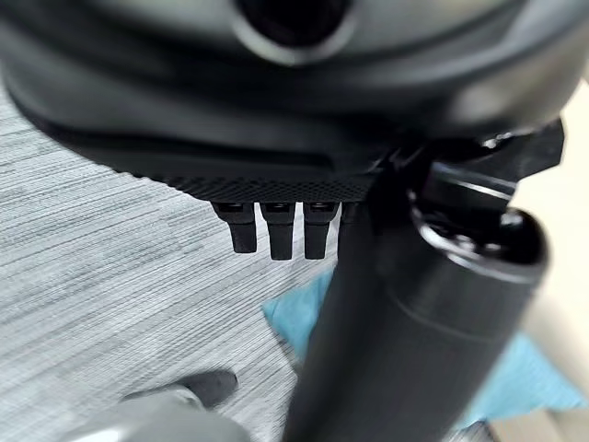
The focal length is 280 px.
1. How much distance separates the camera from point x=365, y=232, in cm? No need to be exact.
7
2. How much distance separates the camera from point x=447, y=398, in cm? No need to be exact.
6
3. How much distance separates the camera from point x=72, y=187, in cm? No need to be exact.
56
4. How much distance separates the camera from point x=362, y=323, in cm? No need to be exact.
6
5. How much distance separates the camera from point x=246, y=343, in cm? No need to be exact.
58
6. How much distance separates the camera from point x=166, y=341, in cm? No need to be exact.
54
